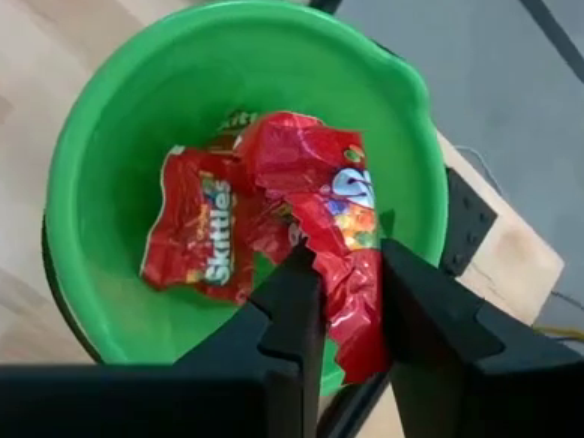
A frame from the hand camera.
Input: Going by the picture from the wrist, should the gripper shift up or shift down to point at the round green plastic bucket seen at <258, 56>?
Output: Up.
Input: find the forward offset of the round green plastic bucket from the fingertips along the gripper's pointing direction
Output: Around 5.6 inches.
Input: 2.2 inches forward along the gripper axis — would that still leave it short of the red packet seen at <198, 255>?
Output: Yes.
